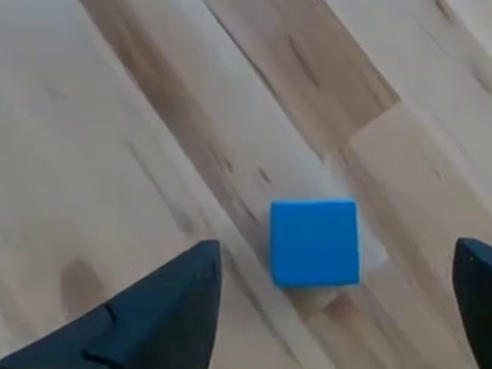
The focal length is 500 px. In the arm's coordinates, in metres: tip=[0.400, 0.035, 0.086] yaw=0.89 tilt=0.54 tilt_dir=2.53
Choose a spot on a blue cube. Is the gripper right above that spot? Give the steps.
Blue cube: at (315, 243)
Going straight down, the gripper lands at: (334, 262)
Error right in the image ≈ -0.006 m
Error up in the image ≈ 0.006 m
Image right, in the arm's axes = (cos(yaw), sin(yaw)) = (cos(0.89), sin(0.89)) = (0.629, 0.777)
Image up, in the arm's axes = (-sin(yaw), cos(yaw)) = (-0.777, 0.629)
Move = error right × image right + error up × image up = -0.006 × (0.629, 0.777) + 0.006 × (-0.777, 0.629) = (-0.008, -0.001) m
New position = tip + move = (0.400, 0.035) + (-0.008, -0.001) = (0.392, 0.034) m
Length of the move = √((-0.008)² + (-0.001)²) = 0.008 m
Lined up (within 0.02 m)? 0.008 < 0.02, so yes
